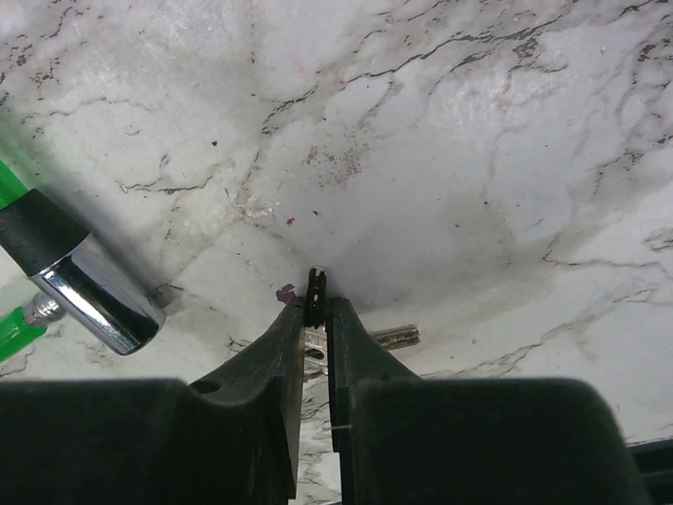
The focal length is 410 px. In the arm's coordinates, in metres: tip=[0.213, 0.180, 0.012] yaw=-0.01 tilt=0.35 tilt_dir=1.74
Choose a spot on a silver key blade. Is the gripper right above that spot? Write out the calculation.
Silver key blade: at (394, 337)
Where the gripper would land: (324, 305)
Gap right in the picture ≈ 0.026 m
Gap up in the picture ≈ -0.015 m
Picture right, in the arm's axes = (cos(yaw), sin(yaw)) = (cos(-0.01), sin(-0.01)) = (1.000, -0.010)
Picture up, in the arm's axes = (-sin(yaw), cos(yaw)) = (0.010, 1.000)
Move = gap right × picture right + gap up × picture up = 0.026 × (1.000, -0.010) + (-0.015) × (0.010, 1.000) = (0.026, -0.015) m
Target = tip + move = (0.213, 0.180) + (0.026, -0.015) = (0.239, 0.165) m
Distance to move = √(0.026² + (-0.015)²) = 0.030 m
Lined up (within 0.02 m)? 0.030 ≥ 0.02, so no
